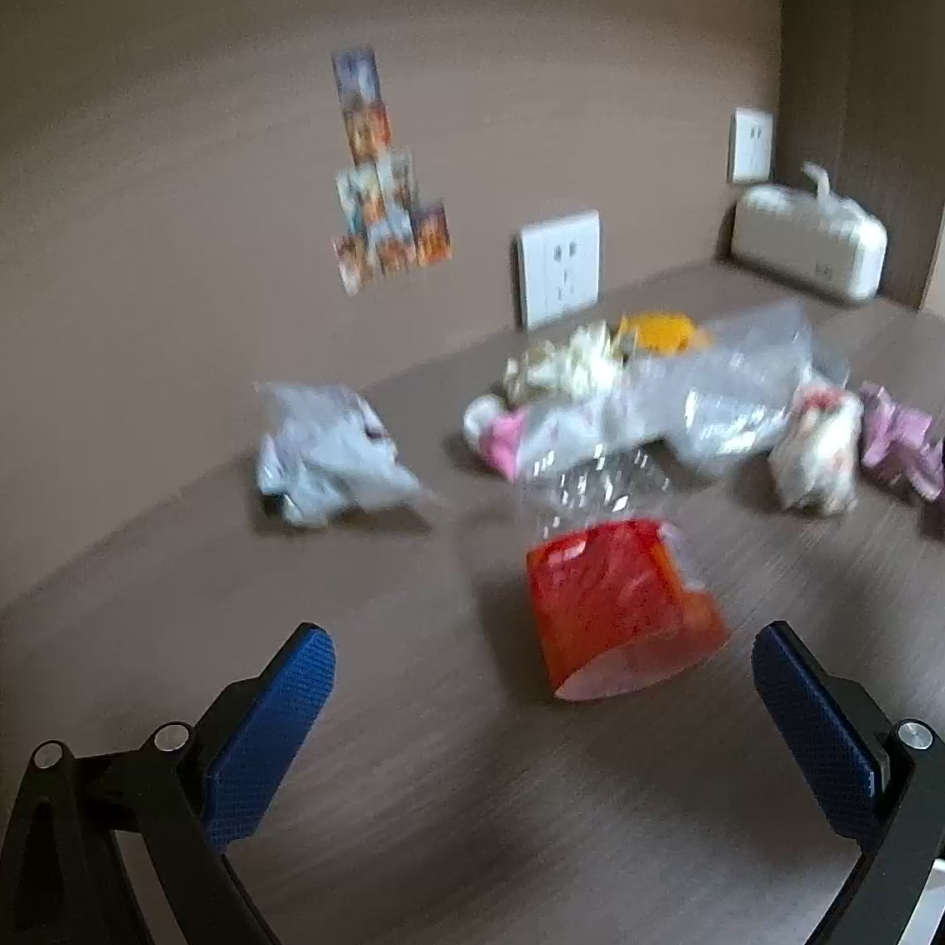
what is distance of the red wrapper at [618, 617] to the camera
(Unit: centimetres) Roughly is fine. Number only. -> 18
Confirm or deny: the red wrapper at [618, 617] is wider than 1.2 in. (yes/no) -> yes
